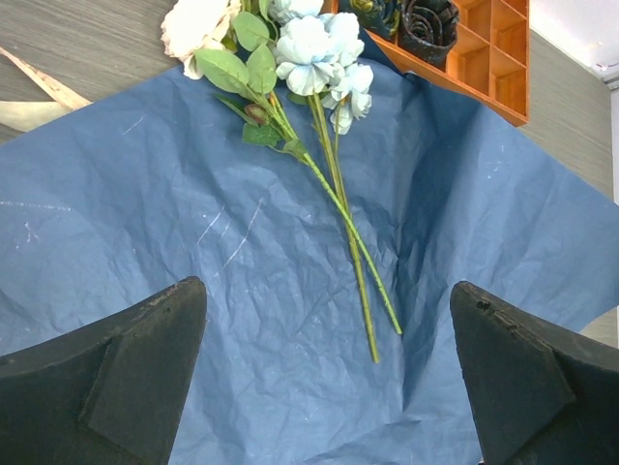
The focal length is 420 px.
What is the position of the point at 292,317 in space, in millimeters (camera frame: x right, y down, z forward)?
(-16, 86, 425)

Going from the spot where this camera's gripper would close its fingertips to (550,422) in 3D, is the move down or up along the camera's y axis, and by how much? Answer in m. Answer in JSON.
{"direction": "down", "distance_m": 0.018}

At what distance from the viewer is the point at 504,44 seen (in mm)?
634

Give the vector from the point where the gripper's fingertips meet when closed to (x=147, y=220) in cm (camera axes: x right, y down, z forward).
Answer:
(-13.8, -2.9, 20.0)

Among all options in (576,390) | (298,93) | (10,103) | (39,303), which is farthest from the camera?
(298,93)

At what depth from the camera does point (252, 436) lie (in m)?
0.391

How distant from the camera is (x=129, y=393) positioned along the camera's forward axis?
0.310ft

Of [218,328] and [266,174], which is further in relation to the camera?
[266,174]

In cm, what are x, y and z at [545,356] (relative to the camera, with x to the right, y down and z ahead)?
(4.6, 2.4, 7.9)

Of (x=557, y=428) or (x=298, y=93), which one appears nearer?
(x=557, y=428)

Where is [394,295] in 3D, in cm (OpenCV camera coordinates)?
(9.9, 7.4, 48.2)

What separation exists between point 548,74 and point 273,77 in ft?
1.918

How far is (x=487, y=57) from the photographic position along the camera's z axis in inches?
22.37

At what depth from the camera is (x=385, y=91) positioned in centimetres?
49.5

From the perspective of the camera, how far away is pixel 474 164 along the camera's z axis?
1.320 feet

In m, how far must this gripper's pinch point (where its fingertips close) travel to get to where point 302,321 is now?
0.290

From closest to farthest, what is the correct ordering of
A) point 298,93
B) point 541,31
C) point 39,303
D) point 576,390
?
point 576,390 → point 39,303 → point 298,93 → point 541,31

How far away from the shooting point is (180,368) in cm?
12.5

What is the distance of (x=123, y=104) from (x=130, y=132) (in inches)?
1.00

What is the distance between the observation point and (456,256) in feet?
1.392

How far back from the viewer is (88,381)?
79 mm

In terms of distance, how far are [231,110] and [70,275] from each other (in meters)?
0.205

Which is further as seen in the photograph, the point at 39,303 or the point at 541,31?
the point at 541,31

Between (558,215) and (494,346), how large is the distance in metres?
0.357

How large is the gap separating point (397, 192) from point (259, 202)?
6.89 inches

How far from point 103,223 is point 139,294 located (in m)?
0.061

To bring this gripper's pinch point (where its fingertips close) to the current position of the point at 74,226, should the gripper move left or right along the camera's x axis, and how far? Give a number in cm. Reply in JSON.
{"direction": "left", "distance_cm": 17.6}
